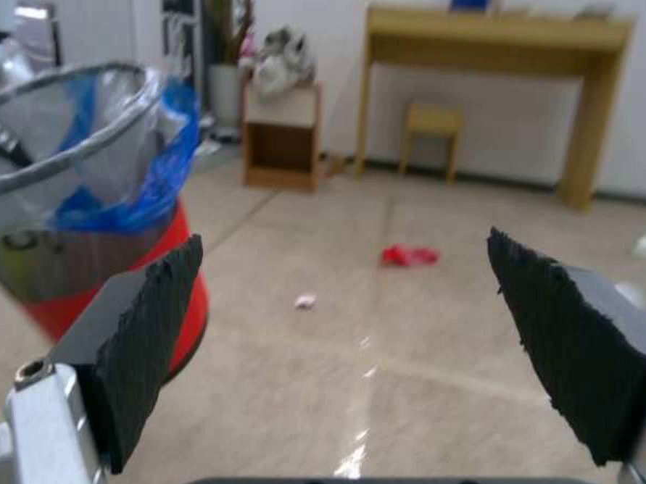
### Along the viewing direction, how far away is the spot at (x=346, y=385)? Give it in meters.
0.739 meters.

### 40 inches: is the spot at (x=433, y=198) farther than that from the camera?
yep

